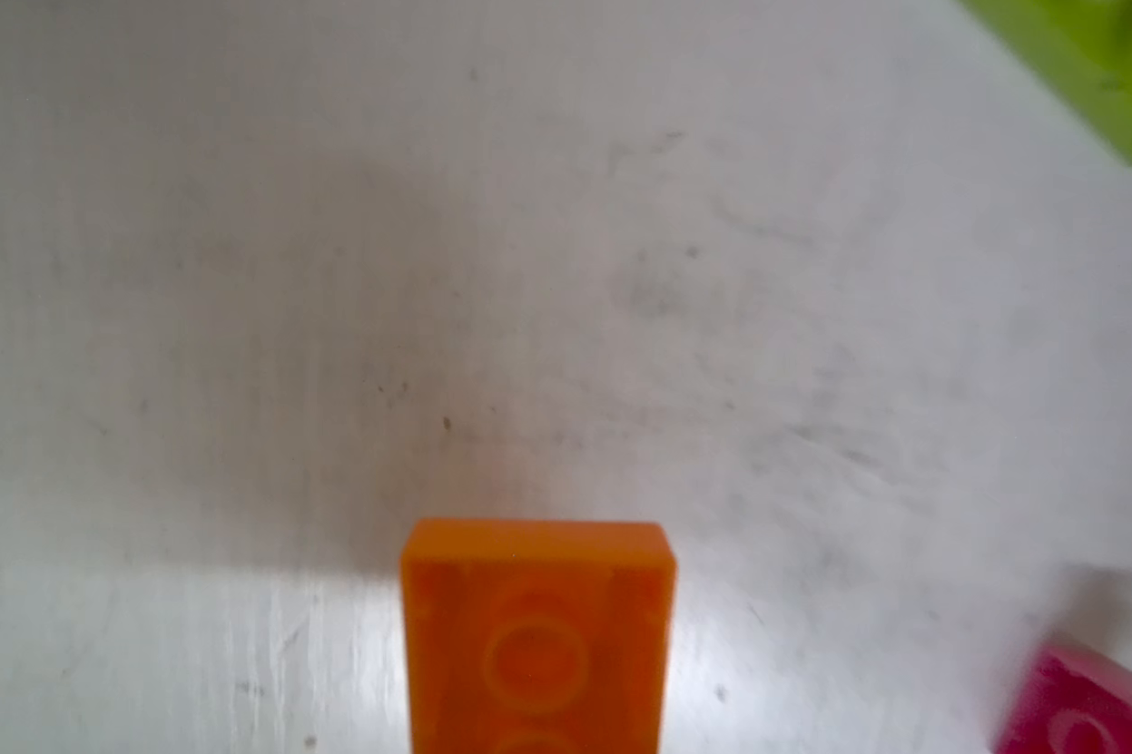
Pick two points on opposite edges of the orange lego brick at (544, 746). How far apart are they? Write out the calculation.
Physical size ≈ 3.1 cm
Edge pixels: (413, 744), (657, 748)
Apparent size = √((657 - 413)² + (748 - 744)²) = 244 px
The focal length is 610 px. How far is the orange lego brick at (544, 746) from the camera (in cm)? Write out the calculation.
Distance from the camera = focal length · physical size / apparent size = 610 · 3.1 / 244 = 7.8 cm
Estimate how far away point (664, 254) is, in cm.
11.5
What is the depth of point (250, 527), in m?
0.117
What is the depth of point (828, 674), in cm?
14.5
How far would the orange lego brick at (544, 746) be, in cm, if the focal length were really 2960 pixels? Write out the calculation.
Distance from the camera = focal length · physical size / apparent size = 2960 · 3.1 / 244 = 37.6 cm
